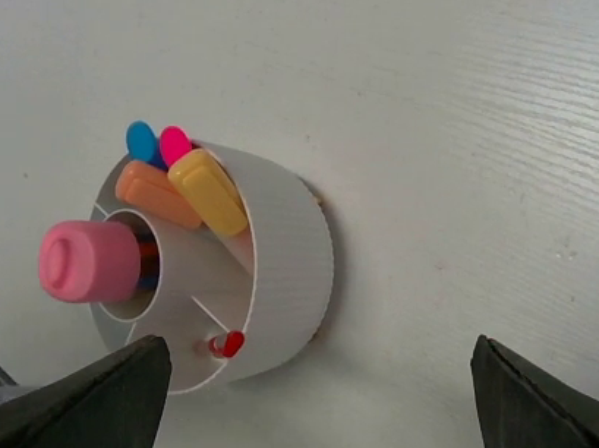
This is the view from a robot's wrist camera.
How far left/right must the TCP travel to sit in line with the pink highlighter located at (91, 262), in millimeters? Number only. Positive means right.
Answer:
-117
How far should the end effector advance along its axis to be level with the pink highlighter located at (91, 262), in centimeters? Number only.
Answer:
10.1
